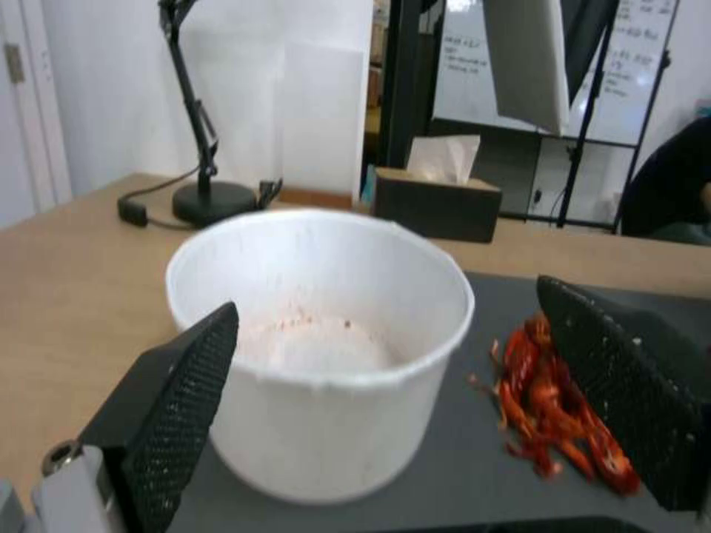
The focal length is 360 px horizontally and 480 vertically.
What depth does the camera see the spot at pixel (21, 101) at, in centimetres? 63.4 cm
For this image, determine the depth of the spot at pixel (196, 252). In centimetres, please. 29.2 cm
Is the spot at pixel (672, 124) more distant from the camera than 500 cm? no
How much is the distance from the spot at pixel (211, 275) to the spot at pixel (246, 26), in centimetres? 57.1 cm
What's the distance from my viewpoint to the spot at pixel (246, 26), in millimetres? 729 mm
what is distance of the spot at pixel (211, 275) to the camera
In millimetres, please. 309 mm
